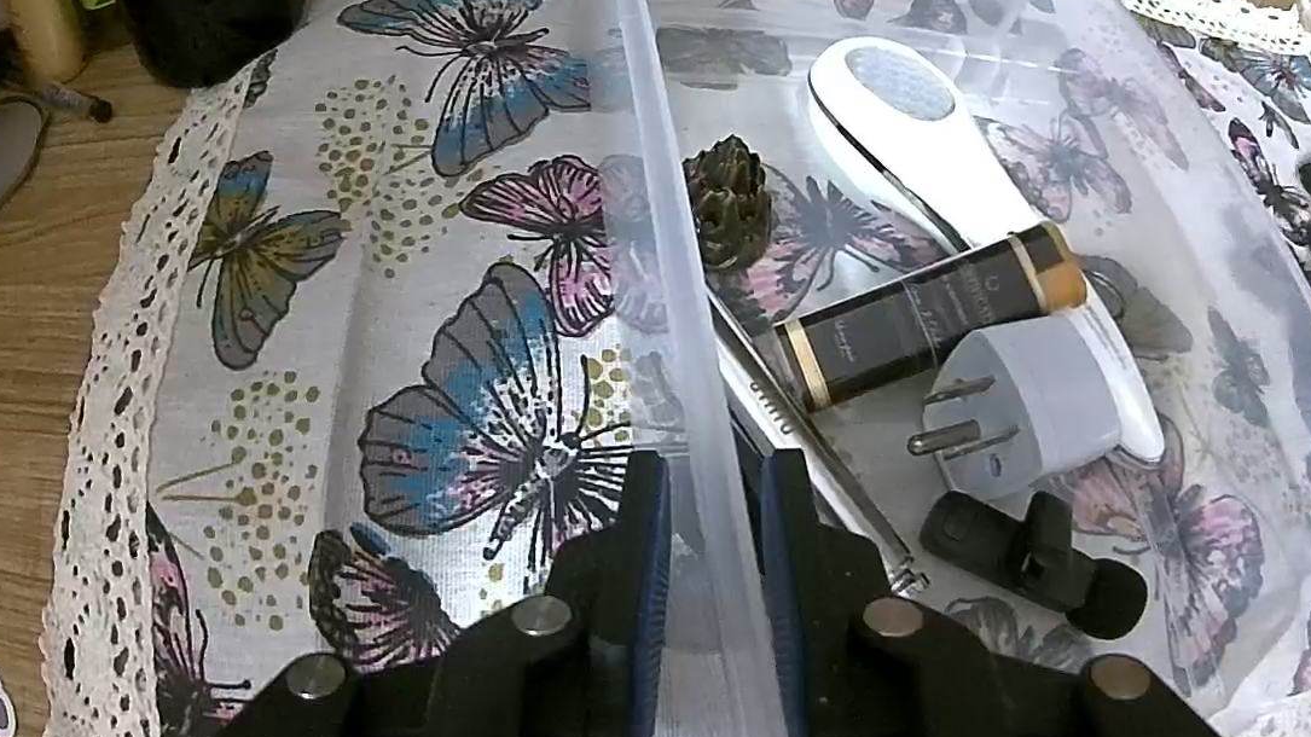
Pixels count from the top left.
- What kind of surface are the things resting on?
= They are on a wood-grain surface covered by a lace-edged cloth printed with butterflies.
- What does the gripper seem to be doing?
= Gripping or moving a clear container by its rim
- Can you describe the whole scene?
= A clear plastic container holding a white handheld tool, a black tube with gold bands, a pale plug adapter, a small black clip-like device, a metallic rod and a brownish-green cone-shaped object sits on a butterfly-print cloth with lace edging. A black gripper with blue inner pads reaches in from the bottom, with its jaws on either side of the container's rim. Part of a wooden surface shows on the left.
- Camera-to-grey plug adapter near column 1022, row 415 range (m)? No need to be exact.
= 0.14
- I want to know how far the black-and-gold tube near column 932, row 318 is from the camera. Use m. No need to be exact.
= 0.17
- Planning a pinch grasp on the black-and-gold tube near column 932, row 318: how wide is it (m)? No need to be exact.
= 0.02
